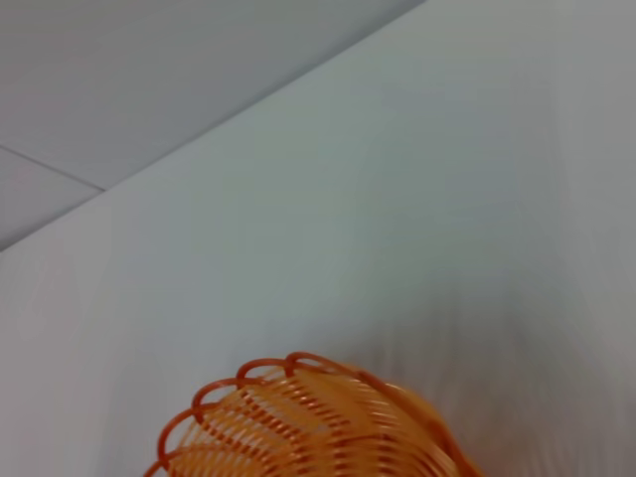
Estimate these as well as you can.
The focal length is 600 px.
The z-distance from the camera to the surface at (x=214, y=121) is 45.2 centimeters.
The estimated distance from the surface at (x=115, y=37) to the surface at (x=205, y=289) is 16.7 centimeters.
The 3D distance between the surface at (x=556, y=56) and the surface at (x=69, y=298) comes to 43.7 centimeters.
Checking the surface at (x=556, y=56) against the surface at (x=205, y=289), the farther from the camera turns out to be the surface at (x=205, y=289).
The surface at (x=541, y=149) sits 26.5 centimeters from the camera.
